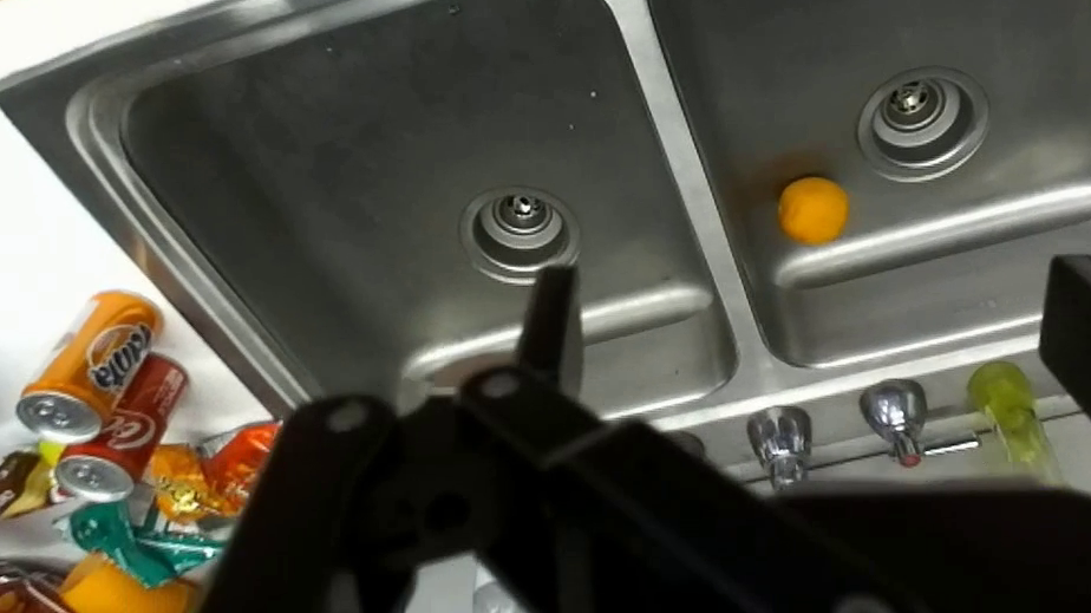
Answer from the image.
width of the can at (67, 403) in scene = 57 mm
